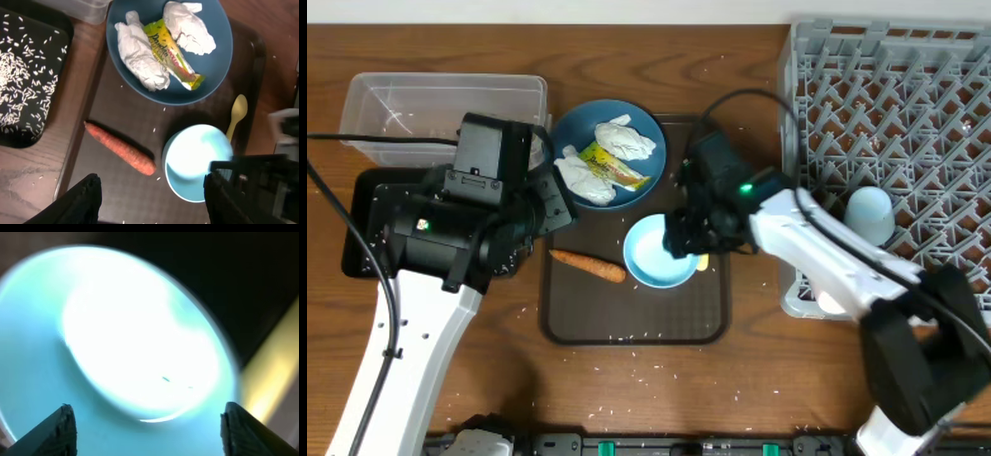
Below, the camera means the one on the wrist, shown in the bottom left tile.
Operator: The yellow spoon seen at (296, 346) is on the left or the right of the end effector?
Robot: Right.
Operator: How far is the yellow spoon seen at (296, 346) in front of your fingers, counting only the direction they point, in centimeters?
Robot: 3.6 cm ahead.
